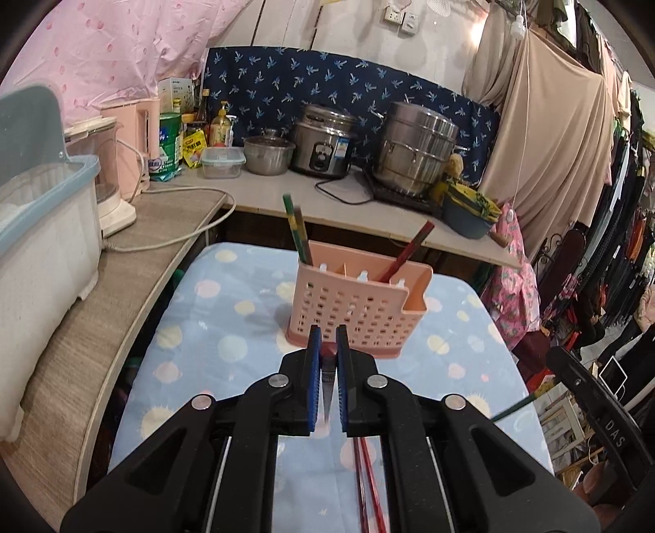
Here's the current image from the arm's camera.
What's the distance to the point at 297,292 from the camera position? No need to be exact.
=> about 31 cm
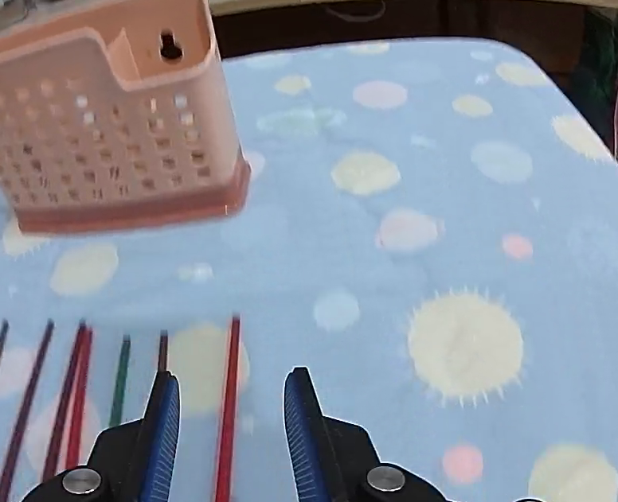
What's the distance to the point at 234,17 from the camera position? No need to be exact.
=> about 63 cm
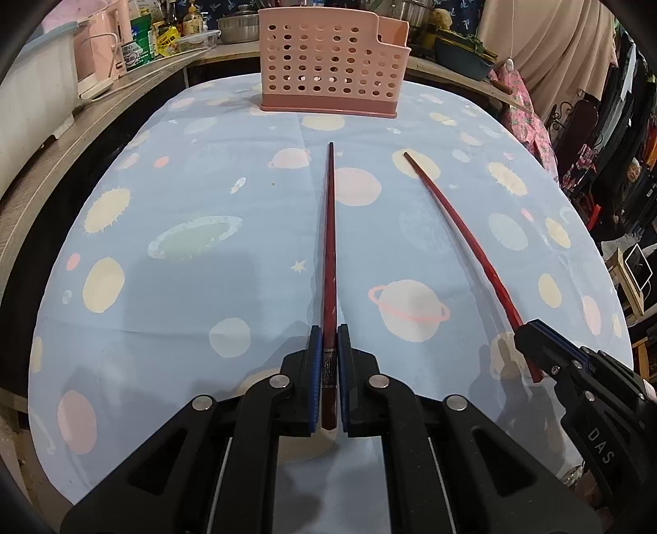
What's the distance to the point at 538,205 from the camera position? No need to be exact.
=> about 23 cm
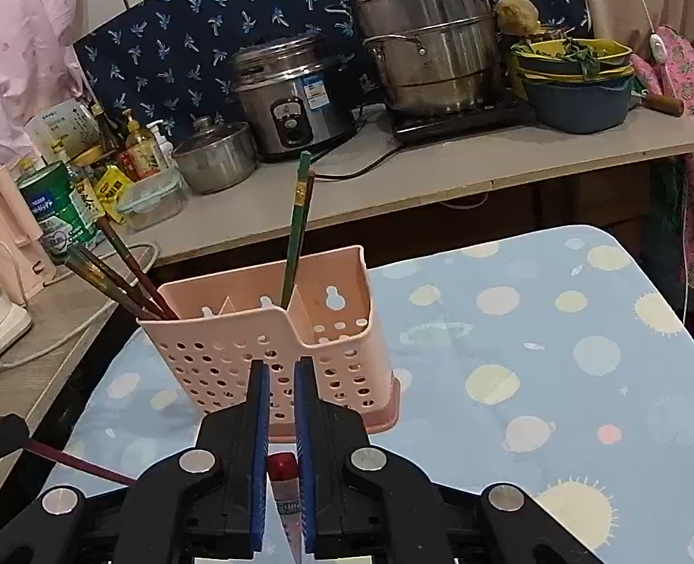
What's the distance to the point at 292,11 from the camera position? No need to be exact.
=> about 98 cm
